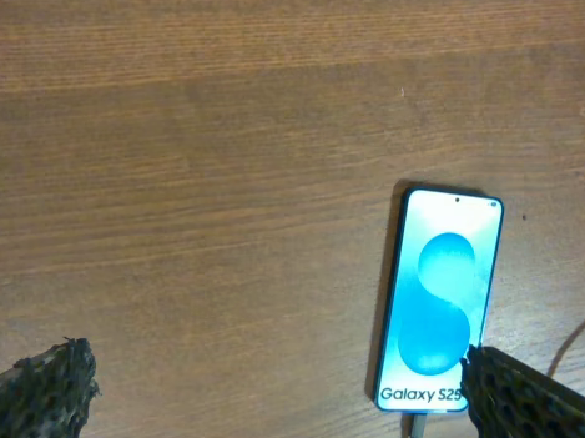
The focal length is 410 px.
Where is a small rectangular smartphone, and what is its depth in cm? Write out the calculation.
Position in the image: (449, 226)
Endpoints: (419, 412), (455, 194)
Size in the image = sqrt((455 - 419)**2 + (412 - 194)**2) = 221 px
Actual size ~ 15.8 cm
Depth = focal length * actual size / size in the image = 410 * 15.8 / 221 = 29.3 cm
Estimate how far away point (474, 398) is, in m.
0.10
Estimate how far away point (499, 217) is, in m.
0.28
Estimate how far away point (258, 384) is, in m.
0.27
